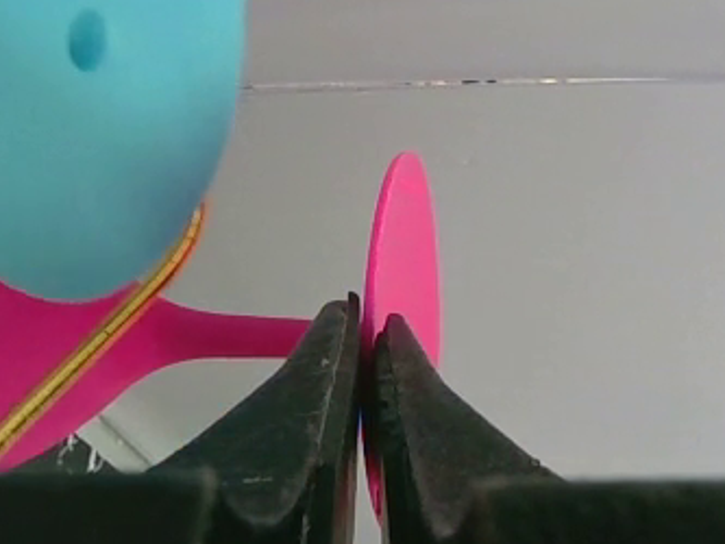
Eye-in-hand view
I need the actual distance from the point at <471, 233> to the point at <662, 103>, not the on-screen one. Answer in centimeters.

12.3 cm

please estimate depth for the point at <662, 103>
Answer in centimeters.

33.5 cm

Please identify which of the point at <321, 46> and the point at <146, 214> is nearest the camera.

The point at <146, 214>

Say the depth of the point at <471, 233>. Answer in centimeters.

42.7 cm

Say whether the point at <684, 33> sits closer to the lens than the point at <534, 186> does.

Yes

From where this photo was taken, how far away is the point at <438, 146>, in centimeters?

38.0 cm

